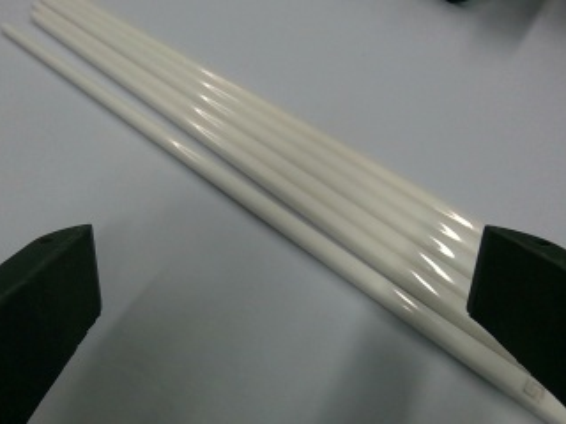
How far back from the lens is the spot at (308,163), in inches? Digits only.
5.5

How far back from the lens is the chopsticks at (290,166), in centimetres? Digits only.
13.6

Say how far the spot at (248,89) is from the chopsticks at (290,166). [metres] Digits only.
0.042

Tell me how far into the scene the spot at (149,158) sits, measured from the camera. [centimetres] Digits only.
13.0

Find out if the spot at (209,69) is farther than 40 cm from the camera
no

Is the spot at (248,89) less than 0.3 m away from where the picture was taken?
yes

